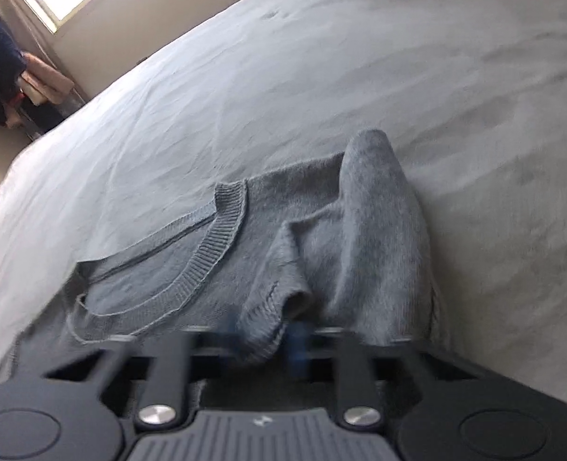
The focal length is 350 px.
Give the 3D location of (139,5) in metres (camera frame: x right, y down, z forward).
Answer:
(-0.838, -1.348, 1.642)

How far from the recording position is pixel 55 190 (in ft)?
1.83

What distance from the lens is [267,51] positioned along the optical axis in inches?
17.41

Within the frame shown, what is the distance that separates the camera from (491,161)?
0.538 ft

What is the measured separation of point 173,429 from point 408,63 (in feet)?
0.98

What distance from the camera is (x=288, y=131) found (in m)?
0.28

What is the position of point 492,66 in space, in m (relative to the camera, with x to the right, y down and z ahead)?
(0.159, -0.123, 0.208)

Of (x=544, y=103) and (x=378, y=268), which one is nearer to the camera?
(x=378, y=268)

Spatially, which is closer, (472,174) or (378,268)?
(378,268)

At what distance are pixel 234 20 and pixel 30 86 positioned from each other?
1719 millimetres

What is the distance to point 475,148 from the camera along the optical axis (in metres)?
0.17

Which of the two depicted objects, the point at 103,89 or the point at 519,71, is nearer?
the point at 519,71

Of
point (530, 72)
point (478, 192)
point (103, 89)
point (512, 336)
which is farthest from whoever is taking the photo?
point (103, 89)

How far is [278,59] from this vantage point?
15.83 inches

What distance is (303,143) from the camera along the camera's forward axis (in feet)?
0.84

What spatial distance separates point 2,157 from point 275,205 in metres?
2.35

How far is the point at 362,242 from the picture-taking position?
0.13 meters

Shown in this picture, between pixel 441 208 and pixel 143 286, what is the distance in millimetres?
201

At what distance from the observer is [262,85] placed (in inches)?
14.33

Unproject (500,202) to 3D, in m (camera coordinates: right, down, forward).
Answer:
(0.107, -0.014, 0.148)

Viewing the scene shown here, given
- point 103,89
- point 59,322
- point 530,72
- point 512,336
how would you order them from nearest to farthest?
point 512,336
point 530,72
point 59,322
point 103,89

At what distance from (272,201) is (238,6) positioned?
0.91 m

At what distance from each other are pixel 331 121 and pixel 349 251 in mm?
153
